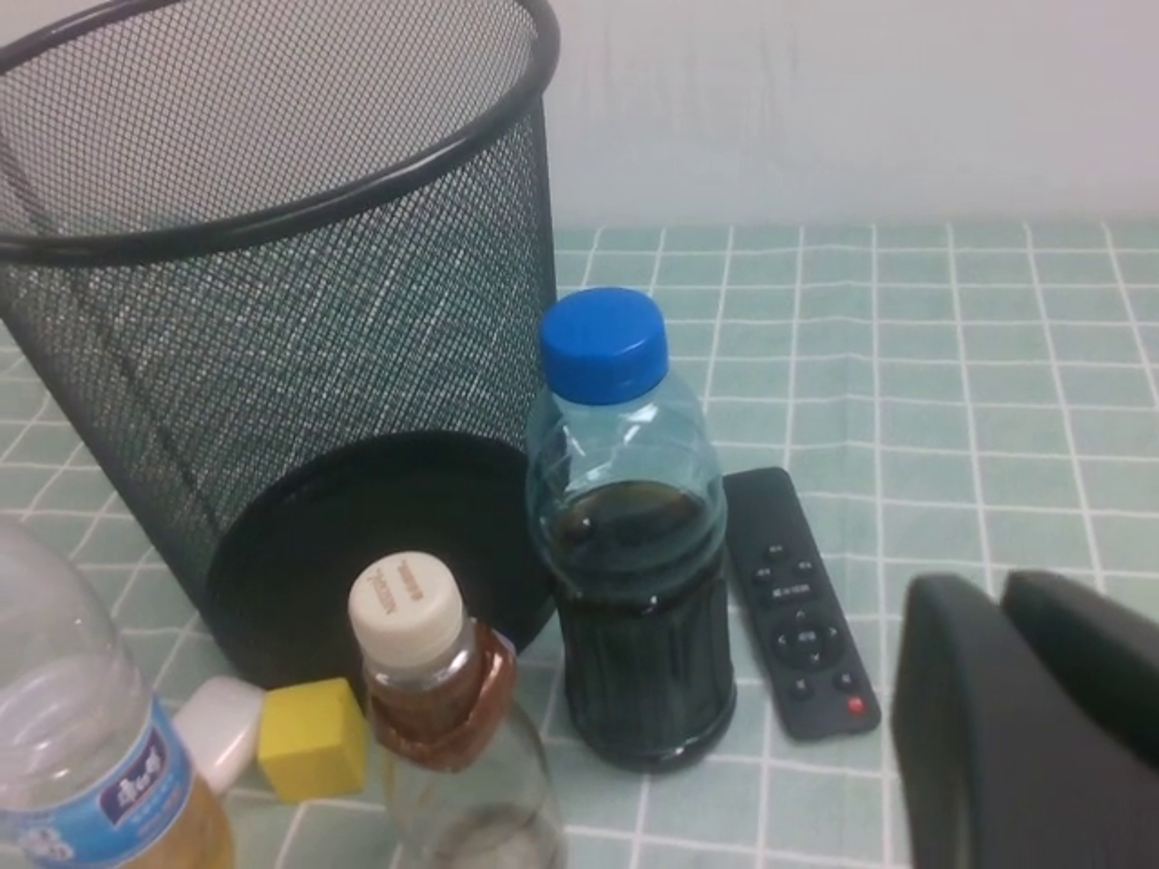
Prompt: Please tell me the depth of the smaller bottle at (468,792) as seen from the camera.
Response: 37.9 centimetres

Prompt: How wide is the beige cap at (404,598) from the gripper's point of view?
Response: 3.4 centimetres

Prompt: What's the actual width across the remote at (823,692)?
Response: 4.4 centimetres

